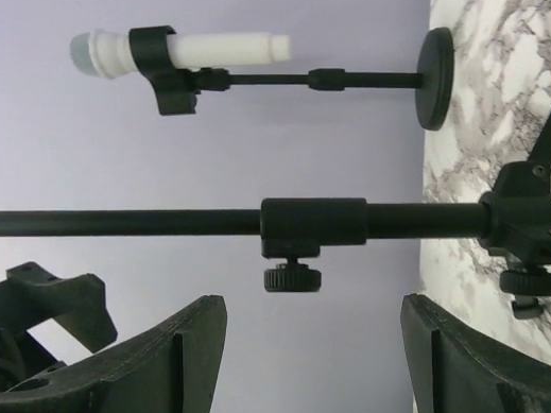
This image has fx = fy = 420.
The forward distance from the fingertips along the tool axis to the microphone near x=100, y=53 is 0.349 m.
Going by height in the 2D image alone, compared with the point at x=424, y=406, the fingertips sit higher.
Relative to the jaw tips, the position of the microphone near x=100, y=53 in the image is higher.
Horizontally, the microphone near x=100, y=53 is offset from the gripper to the left.
